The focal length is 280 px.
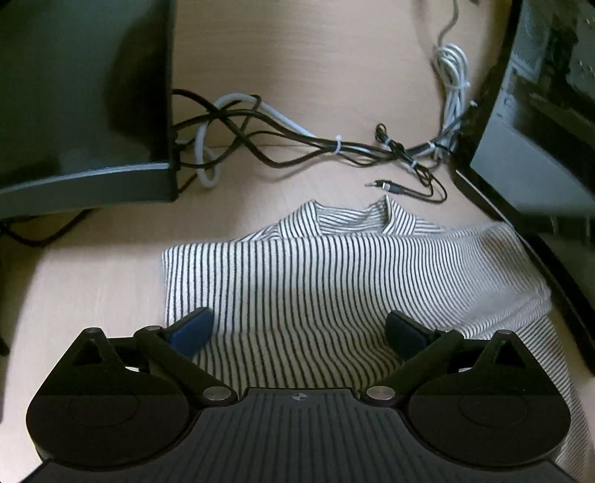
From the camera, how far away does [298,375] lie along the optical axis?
0.443 ft

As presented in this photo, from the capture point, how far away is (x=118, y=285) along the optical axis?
164 mm

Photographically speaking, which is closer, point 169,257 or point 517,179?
point 169,257

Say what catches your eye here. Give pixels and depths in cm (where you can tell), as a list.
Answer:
- dark box [82, 97]: 6.7 cm
- loose audio plug [383, 185]: 30.5 cm
- desk [93, 282]: 15.9 cm
- shirt [335, 275]

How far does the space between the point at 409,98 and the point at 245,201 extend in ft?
0.884

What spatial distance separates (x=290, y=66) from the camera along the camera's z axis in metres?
0.263

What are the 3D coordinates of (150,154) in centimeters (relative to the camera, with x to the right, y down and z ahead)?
(-5.5, -3.4, 9.0)

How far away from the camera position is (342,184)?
0.296 metres

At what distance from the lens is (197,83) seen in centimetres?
24.4

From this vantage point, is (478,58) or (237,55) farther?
(478,58)

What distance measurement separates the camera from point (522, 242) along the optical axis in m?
0.263

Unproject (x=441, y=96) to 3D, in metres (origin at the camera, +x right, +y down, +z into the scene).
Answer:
(0.210, -0.220, 0.327)

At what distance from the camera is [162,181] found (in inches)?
3.75

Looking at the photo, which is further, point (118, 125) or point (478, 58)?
point (478, 58)

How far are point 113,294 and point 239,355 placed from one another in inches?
3.92

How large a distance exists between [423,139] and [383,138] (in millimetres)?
81

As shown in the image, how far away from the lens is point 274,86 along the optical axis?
27.4 centimetres

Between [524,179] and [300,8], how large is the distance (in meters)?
0.322
